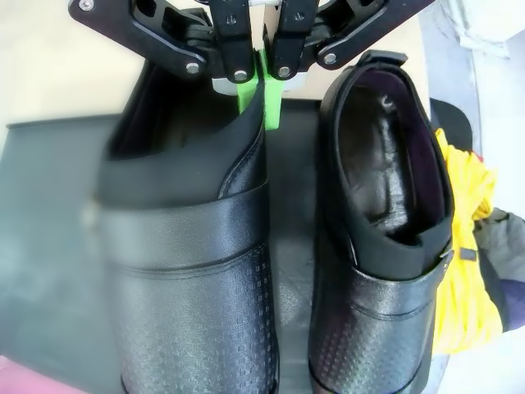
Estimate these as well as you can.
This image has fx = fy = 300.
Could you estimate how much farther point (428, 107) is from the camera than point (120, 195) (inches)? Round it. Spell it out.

eight inches

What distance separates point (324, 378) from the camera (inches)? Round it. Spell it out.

six inches

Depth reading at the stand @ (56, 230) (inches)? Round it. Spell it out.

nine inches

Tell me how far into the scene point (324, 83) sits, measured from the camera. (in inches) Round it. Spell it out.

twelve inches

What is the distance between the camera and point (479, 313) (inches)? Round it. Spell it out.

eighteen inches

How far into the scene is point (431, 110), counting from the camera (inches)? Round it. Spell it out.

twenty-nine inches

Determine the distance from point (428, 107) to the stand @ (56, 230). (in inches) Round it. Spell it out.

sixteen inches

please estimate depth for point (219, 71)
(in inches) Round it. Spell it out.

four inches

